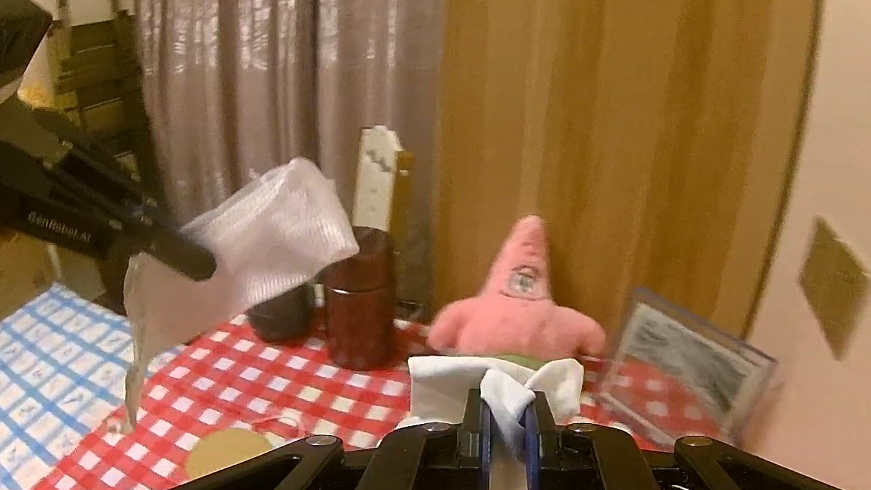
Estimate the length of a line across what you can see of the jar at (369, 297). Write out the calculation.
Real size ≈ 10.6 cm
Opposite edges: (324, 300), (395, 296)
Apparent size = √((395 − 324)² + (300 − 296)²) = 71 px
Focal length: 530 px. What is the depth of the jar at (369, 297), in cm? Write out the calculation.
Depth = focal length × real size / apparent size = 530 × 10.6 / 71 = 79.1 cm
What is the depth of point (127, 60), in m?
1.813
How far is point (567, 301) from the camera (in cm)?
81.7
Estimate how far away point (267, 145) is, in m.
1.812
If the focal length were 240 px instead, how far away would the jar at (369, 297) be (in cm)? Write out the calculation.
Depth = focal length × real size / apparent size = 240 × 10.6 / 71 = 35.8 cm
